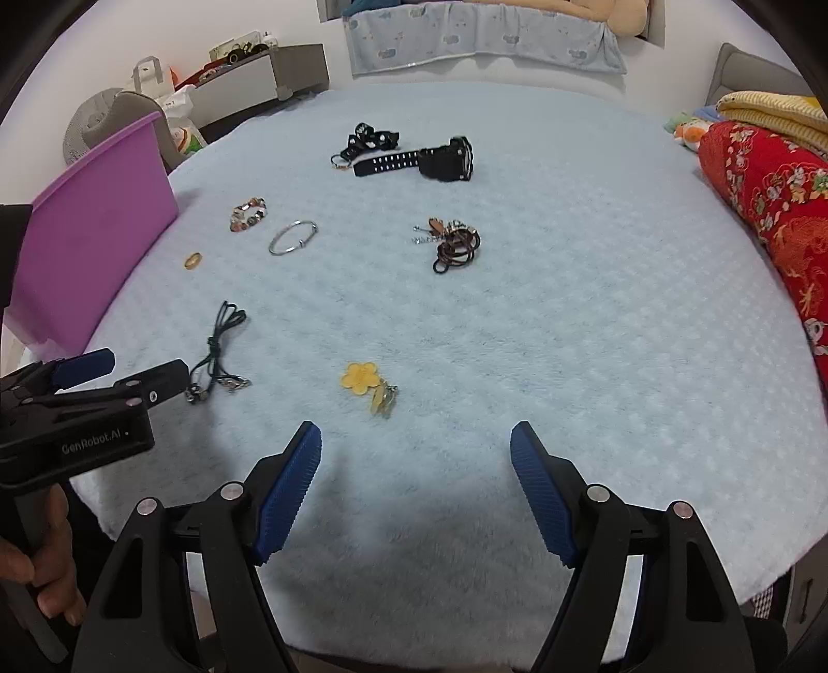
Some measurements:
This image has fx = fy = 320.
Question: narrower than 45mm, the yellow flower charm at (360,377)?
Answer: Yes.

Question: What depth would a depth sensor at the camera report for the yellow flower charm at (360,377)?
Answer: 171mm.

